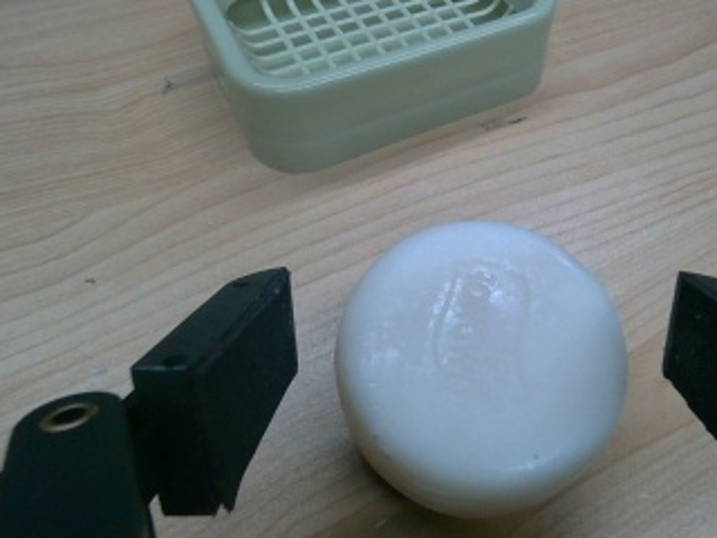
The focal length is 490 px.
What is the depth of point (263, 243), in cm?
15.5
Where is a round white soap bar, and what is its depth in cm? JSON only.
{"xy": [482, 353], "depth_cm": 10.1}
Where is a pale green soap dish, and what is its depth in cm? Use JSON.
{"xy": [348, 72], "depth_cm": 15.0}
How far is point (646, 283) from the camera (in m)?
0.154
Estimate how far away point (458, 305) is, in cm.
10.5
